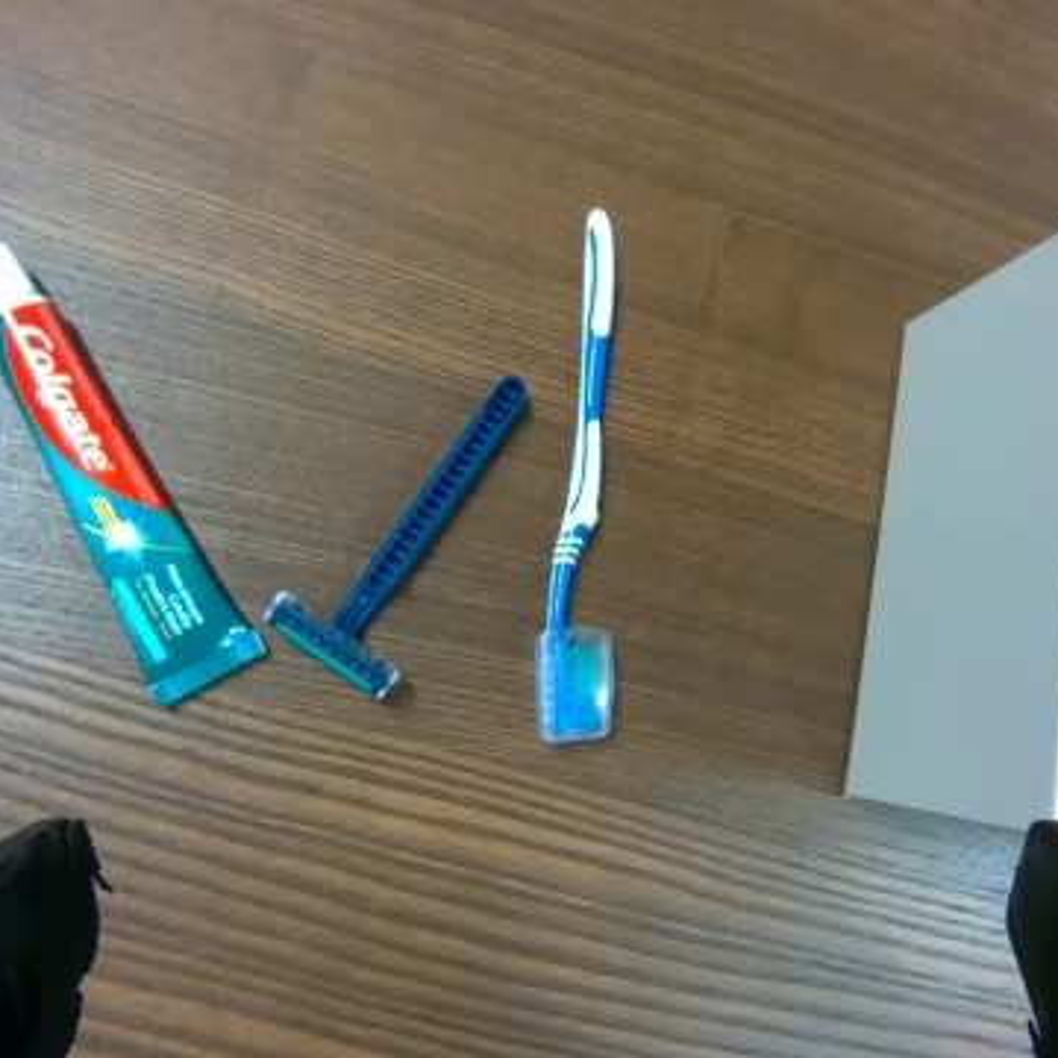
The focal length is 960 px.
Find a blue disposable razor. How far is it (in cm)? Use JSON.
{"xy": [404, 545], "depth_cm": 30.6}
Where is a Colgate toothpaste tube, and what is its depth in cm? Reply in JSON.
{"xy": [107, 468], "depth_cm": 27.9}
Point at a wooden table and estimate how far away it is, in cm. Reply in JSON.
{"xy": [354, 148], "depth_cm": 33.1}
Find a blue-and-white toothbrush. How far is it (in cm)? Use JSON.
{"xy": [580, 483], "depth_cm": 32.3}
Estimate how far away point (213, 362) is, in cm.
30.6
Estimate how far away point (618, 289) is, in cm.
34.8
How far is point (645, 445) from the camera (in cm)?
34.0
